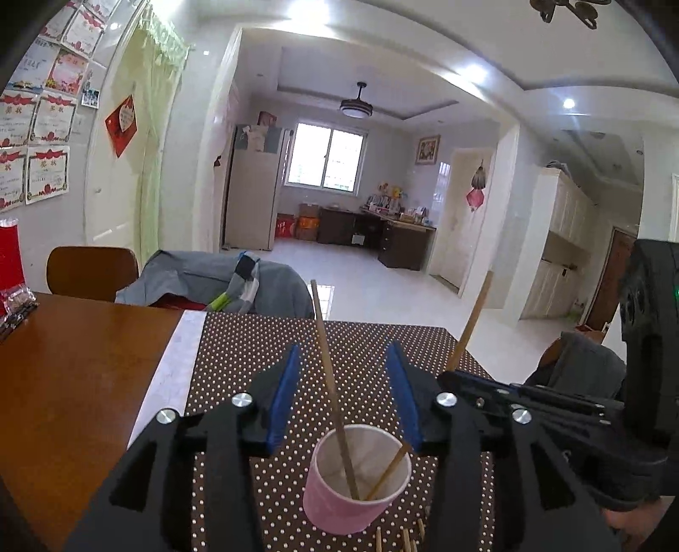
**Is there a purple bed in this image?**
no

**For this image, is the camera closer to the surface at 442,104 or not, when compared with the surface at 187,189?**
no

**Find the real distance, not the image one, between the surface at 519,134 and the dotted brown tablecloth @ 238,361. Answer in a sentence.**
The dotted brown tablecloth @ 238,361 lies at a distance from the surface at 519,134 of about 3.43 metres.

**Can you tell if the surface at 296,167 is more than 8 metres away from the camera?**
no

